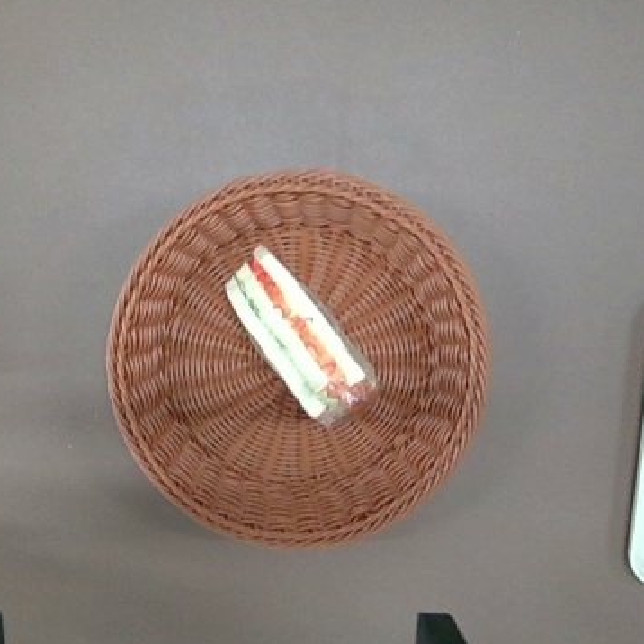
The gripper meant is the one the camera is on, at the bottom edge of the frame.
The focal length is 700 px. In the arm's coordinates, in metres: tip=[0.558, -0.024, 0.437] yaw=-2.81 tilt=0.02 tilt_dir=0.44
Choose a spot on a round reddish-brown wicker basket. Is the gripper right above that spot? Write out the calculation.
Round reddish-brown wicker basket: at (175, 411)
Spot straight below the gripper: (262, 376)
Error right in the picture: about -0.073 m
Error up in the picture: about -0.028 m
Picture right, in the arm's axes = (cos(yaw), sin(yaw)) = (cos(-2.81), sin(-2.81)) = (-0.946, -0.326)
Picture up, in the arm's axes = (-sin(yaw), cos(yaw)) = (0.326, -0.946)
Move = error right * picture right + error up * picture up = -0.073 * (-0.946, -0.326) + (-0.028) * (0.326, -0.946) = (0.060, 0.050) m
Target = tip + move = (0.558, -0.024) + (0.060, 0.050) = (0.618, 0.026) m
Length of the move = sqrt(0.060^2 + 0.050^2) = 0.078 m
Lined up (within 0.02 m)? 0.078 >= 0.02, so no
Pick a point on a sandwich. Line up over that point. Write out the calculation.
Sandwich: at (299, 335)
Spot straight below the gripper: (262, 376)
Error right in the picture: about 0.029 m
Error up in the picture: about 0.041 m
Picture right, in the arm's axes = (cos(yaw), sin(yaw)) = (cos(-2.81), sin(-2.81)) = (-0.946, -0.326)
Picture up, in the arm's axes = (-sin(yaw), cos(yaw)) = (0.326, -0.946)
Move = error right * picture right + error up * picture up = 0.029 * (-0.946, -0.326) + 0.041 * (0.326, -0.946) = (-0.014, -0.048) m
Target = tip + move = (0.558, -0.024) + (-0.014, -0.048) = (0.544, -0.072) m
Length of the move = sqrt((-0.014)^2 + (-0.048)^2) = 0.050 m
Already lined up (within 0.02 m)? 0.050 >= 0.02, so no
